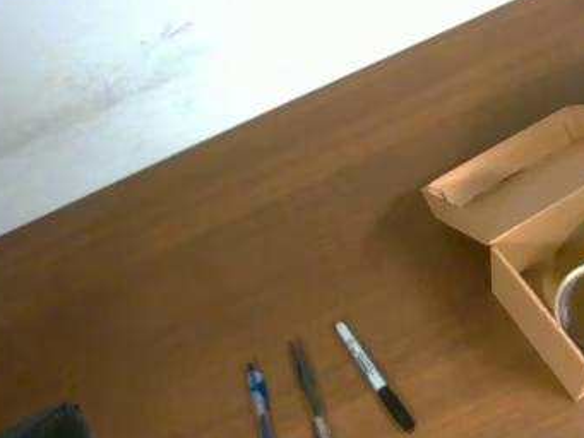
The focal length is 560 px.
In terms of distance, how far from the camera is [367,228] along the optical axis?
0.64 metres

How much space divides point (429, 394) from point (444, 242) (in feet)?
0.55

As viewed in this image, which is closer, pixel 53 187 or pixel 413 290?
pixel 413 290

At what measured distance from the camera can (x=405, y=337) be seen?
1.837 feet

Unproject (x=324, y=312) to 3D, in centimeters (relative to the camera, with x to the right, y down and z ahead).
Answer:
(3.7, 10.2, 60.6)

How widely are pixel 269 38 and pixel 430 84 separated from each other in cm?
21.7

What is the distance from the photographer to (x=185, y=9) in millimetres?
651

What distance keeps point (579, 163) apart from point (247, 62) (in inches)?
16.57

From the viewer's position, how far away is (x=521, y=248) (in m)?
0.50

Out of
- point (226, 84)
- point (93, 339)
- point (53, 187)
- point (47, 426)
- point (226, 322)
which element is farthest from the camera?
point (53, 187)

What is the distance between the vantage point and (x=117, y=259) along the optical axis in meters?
0.74

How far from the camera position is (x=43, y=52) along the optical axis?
645 millimetres

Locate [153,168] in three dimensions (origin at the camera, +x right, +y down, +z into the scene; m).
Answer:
(-0.189, -0.070, 0.806)

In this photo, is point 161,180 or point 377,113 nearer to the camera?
point 377,113

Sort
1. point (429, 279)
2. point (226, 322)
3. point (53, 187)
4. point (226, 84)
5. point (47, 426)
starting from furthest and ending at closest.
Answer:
point (53, 187), point (226, 84), point (226, 322), point (429, 279), point (47, 426)

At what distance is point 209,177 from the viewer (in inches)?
30.06

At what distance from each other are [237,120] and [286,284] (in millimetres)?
270

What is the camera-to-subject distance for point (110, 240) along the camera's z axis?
760 millimetres

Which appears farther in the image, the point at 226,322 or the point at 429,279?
the point at 226,322

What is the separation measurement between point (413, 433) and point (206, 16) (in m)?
0.51

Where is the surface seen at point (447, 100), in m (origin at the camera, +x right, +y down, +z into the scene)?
(0.203, -0.154, 0.704)

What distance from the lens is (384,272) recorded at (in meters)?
0.61

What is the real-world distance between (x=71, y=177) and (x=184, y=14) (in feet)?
0.92
